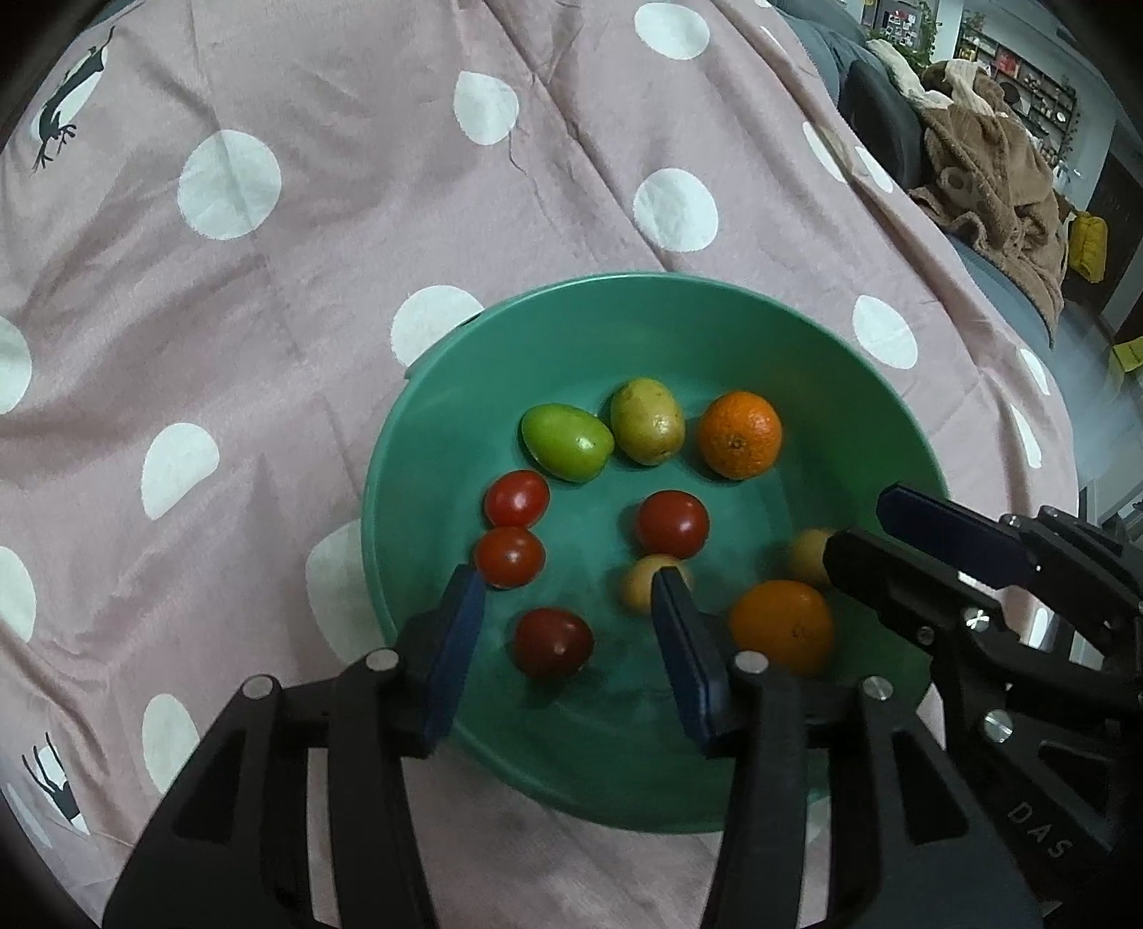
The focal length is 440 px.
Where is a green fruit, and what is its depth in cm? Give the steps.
Pixel: (569, 443)
Opposite edges: (523, 416), (605, 463)
Apparent span = √((605 − 523)² + (463 − 416)²) = 95 px
Physical span ≈ 4.3 cm
Depth = focal length × physical span / apparent span = 440 × 4.3 / 95 = 19.9 cm
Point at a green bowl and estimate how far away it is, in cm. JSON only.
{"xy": [597, 746], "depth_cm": 13.1}
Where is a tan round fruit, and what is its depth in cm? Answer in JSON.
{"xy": [636, 585], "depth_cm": 17.1}
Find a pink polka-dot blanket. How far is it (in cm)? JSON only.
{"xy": [251, 208], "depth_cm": 17.3}
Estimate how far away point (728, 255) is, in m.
0.286
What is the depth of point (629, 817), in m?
0.074
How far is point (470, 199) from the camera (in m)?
0.273
